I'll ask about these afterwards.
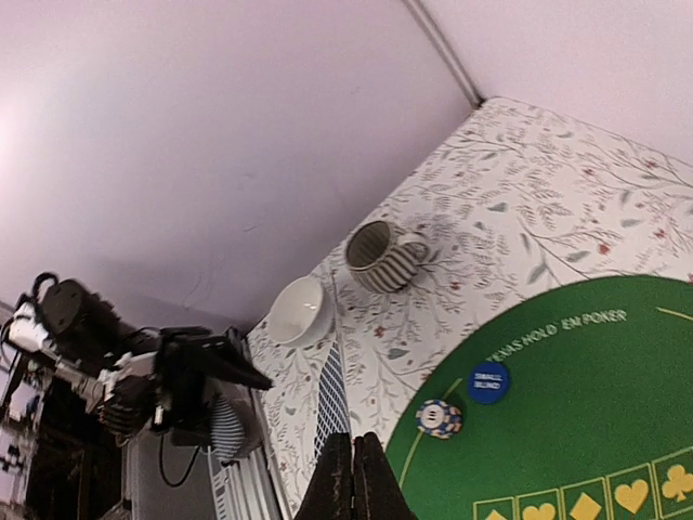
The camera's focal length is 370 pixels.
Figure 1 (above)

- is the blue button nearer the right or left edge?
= right
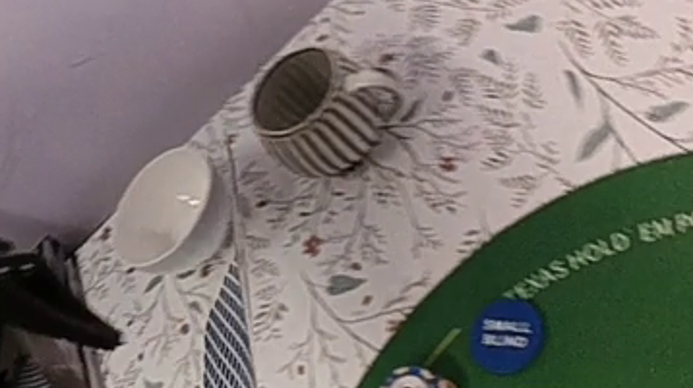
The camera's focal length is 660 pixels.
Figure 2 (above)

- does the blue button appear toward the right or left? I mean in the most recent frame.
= right
